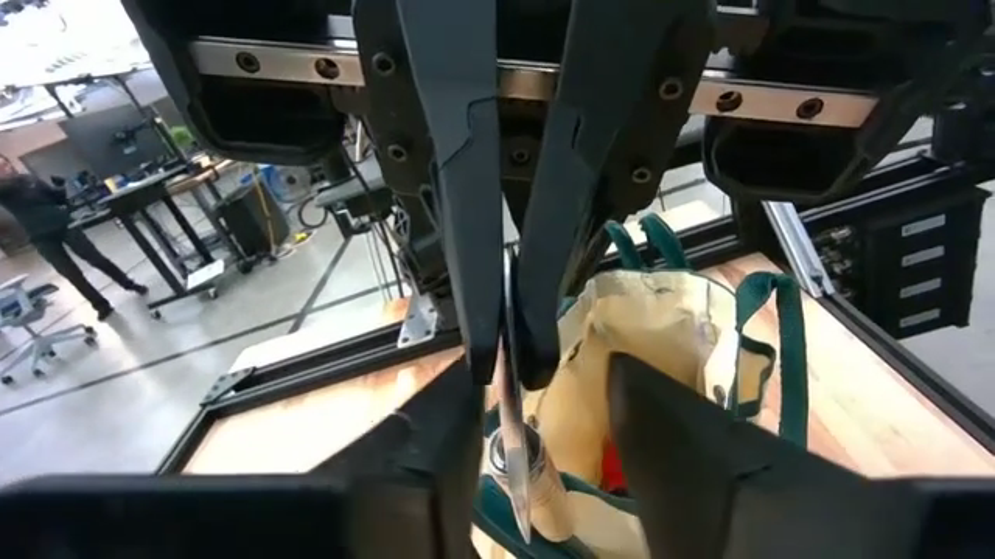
The arm's lateral step to align the jaws with the bag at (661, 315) is 4 inches to the right.
The gripper's remaining advance to be level with the bag is 10 inches.
